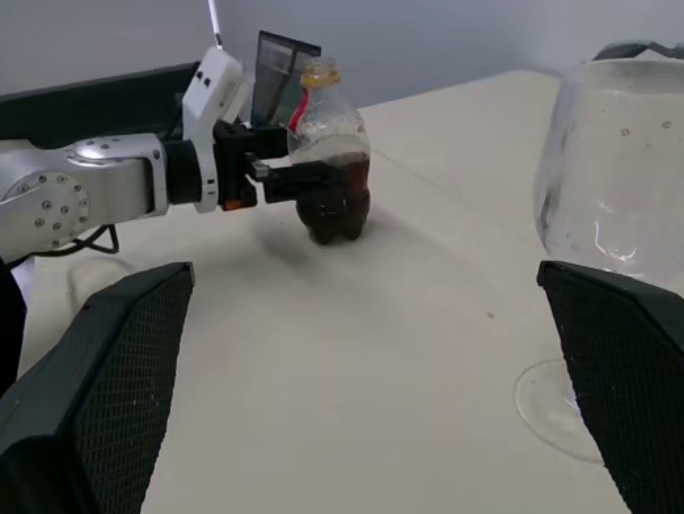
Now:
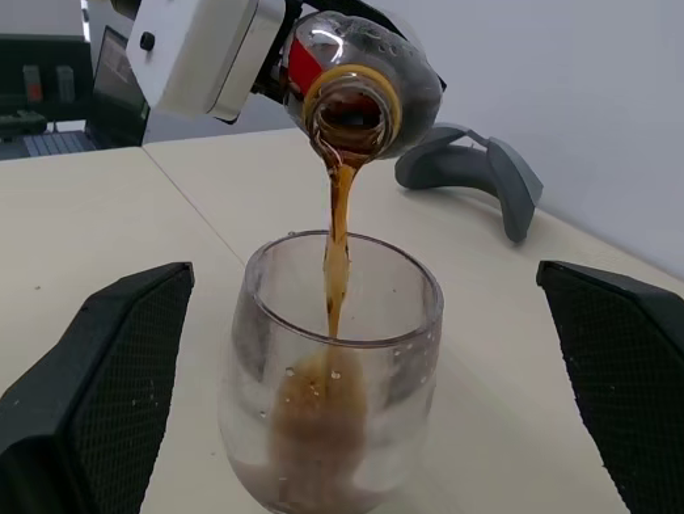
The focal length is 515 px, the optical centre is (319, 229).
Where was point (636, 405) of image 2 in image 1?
on the gripper
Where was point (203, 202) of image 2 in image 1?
hidden
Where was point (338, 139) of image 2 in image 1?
moved
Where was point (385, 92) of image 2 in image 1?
moved
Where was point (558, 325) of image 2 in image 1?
on the gripper
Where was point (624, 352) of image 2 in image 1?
on the gripper
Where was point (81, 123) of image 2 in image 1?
hidden
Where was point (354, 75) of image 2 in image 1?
moved
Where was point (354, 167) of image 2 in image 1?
moved
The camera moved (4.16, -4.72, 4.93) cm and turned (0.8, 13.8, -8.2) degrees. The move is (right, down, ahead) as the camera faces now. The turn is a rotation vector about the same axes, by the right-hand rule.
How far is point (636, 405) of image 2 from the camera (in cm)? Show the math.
Same point in image 1: it moves with the camera, so can't triangulate
Depth by eye ≈ 7.2 cm
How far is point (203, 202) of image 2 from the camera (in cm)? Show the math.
Same point in image 1: hidden, so can't triangulate
Depth by eye ≈ 53.9 cm
